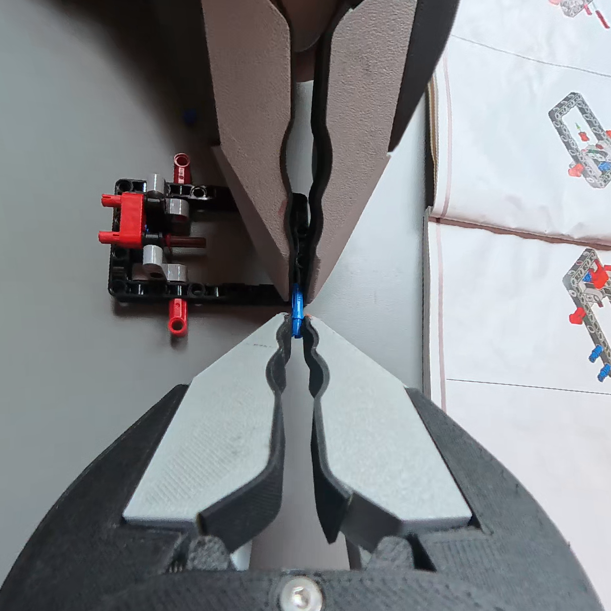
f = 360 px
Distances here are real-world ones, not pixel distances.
Prompt: Can you estimate how far the spot at pixel (364,509) is from the spot at pixel (546,496)?
Response: 148 mm

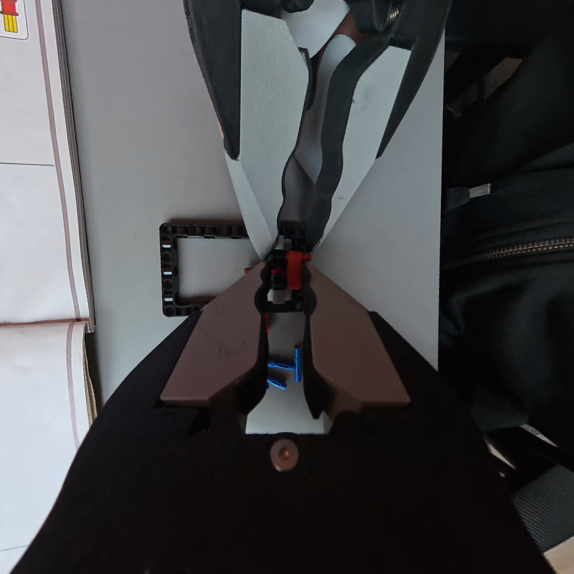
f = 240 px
Prompt: Can you estimate how far the spot at pixel (496,169) is from the spot at pixel (273,202)?
Response: 195 mm

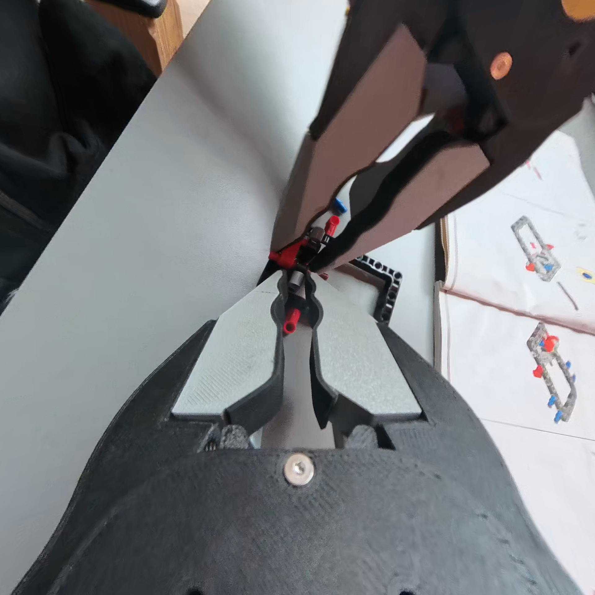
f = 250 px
Prompt: Can you estimate how far the spot at pixel (475,159) is from the spot at pixel (357,217)?
Response: 54 mm

